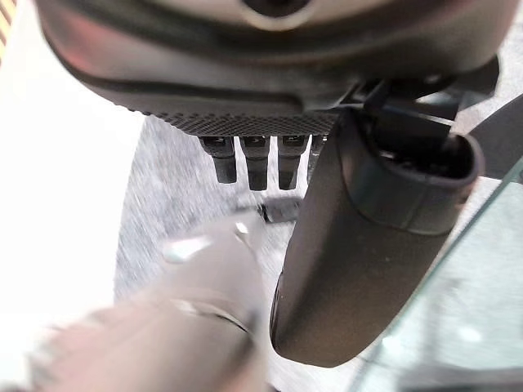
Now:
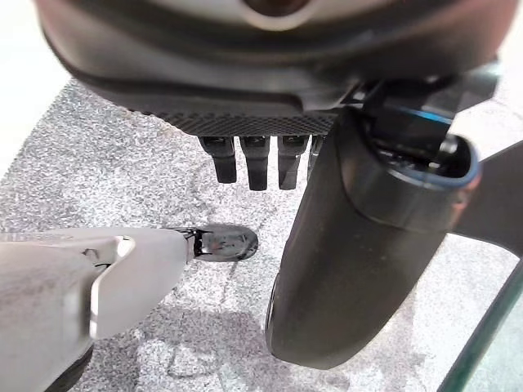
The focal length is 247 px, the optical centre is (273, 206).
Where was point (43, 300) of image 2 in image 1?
[224, 268]
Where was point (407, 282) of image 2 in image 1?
on the gripper
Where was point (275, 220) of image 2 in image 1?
hidden
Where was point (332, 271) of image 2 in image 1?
on the gripper
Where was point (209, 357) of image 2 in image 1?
hidden
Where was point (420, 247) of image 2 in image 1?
on the gripper
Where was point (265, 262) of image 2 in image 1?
hidden
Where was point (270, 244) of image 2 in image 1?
hidden
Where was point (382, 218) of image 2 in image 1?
on the gripper
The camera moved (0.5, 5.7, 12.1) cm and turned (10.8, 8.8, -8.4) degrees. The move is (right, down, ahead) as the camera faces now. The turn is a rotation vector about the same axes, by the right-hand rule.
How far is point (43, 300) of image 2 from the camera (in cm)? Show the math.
Same point in image 1: (224, 268)
Lens distortion: small
Corrected for the turn = (224, 268) rotated by (-10.8, -8.8, 8.4) degrees = (165, 313)
Shift in x = 165 − 43 = 122 px
Pixels from centre = 165 − 273 = -108 px
Depth = (focal length × move right − pixels from centre × move ahead) ÷ shift = (247 × 0.5 − (-108) × 12.1) ÷ 122 = (123.5 − (-1306.8)) ÷ 122 = 1430.3 ÷ 122 = 11.7 cm
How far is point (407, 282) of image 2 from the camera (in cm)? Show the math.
Same point in image 1: it moves with the camera, so can't triangulate
Estimated depth ≈ 6.2 cm
